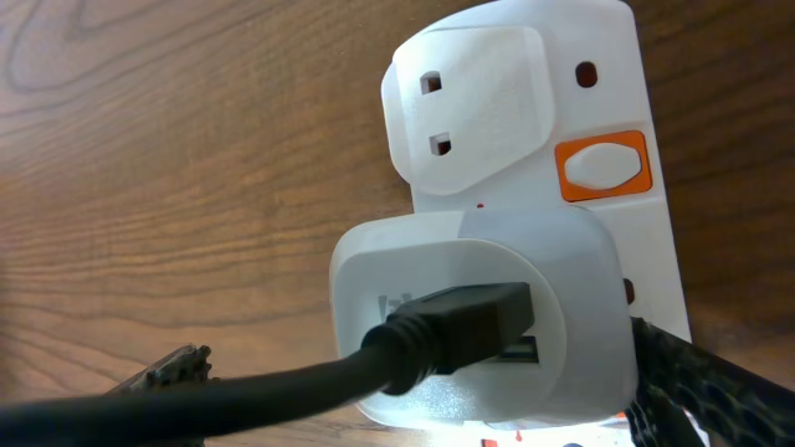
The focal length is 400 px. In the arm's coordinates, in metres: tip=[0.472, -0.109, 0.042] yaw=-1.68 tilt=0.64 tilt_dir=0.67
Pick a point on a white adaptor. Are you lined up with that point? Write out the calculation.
White adaptor: at (517, 112)
Spot straight below the gripper: (463, 323)
Error right in the image ≈ 0.024 m
Error up in the image ≈ 0.063 m
Image right, in the arm's axes = (cos(yaw), sin(yaw)) = (cos(-1.68), sin(-1.68)) = (-0.109, -0.994)
Image up, in the arm's axes = (-sin(yaw), cos(yaw)) = (0.994, -0.109)
Move = error right · image right + error up · image up = 0.024 · (-0.109, -0.994) + 0.063 · (0.994, -0.109) = (0.060, -0.031) m
Target = tip + move = (0.472, -0.109) + (0.060, -0.031) = (0.532, -0.140) m
Distance to move = √(0.060² + (-0.031)²) = 0.068 m
Lined up (within 0.02 m)? 0.068 ≥ 0.02, so no
